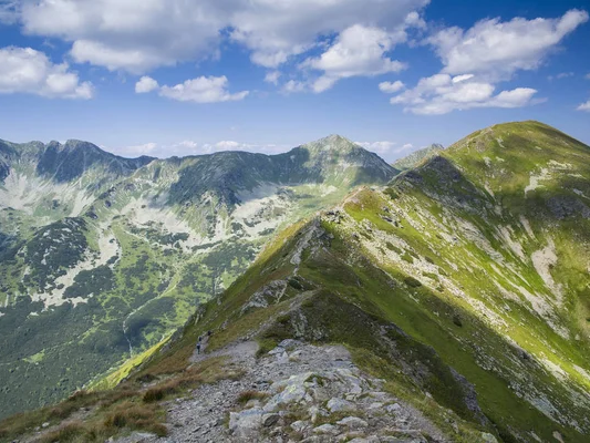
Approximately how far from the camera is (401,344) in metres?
47.4

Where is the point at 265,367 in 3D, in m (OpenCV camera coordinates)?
(-2.59, 12.85, 30.02)

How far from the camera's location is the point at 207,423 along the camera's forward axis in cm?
1963

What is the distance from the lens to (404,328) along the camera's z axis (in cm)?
5959

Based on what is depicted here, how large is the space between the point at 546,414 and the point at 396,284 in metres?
34.2

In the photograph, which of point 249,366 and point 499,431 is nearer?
point 249,366

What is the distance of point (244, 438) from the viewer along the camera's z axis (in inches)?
700

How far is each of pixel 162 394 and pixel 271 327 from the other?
58.3ft

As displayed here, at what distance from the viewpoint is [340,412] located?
19631 mm

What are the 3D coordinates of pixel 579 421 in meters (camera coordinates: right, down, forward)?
(55.38, 39.35, 67.31)

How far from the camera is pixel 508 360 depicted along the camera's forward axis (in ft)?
240

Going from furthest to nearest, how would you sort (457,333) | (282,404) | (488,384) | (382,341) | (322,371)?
(457,333) → (488,384) → (382,341) → (322,371) → (282,404)

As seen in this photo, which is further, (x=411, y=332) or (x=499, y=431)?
(x=411, y=332)

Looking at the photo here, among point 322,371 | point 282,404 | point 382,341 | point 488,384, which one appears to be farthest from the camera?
point 488,384

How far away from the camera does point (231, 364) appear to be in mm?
31697

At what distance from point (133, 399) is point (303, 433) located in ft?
47.1

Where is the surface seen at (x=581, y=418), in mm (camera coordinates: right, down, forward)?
(57307, 39745, 69119)

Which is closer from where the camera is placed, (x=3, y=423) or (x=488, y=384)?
(x=3, y=423)

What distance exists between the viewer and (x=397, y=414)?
19.9 metres

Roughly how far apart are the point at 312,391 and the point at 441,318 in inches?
2456

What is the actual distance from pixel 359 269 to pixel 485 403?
34.1 m

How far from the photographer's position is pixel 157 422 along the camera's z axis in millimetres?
19768

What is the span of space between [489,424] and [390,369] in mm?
24458
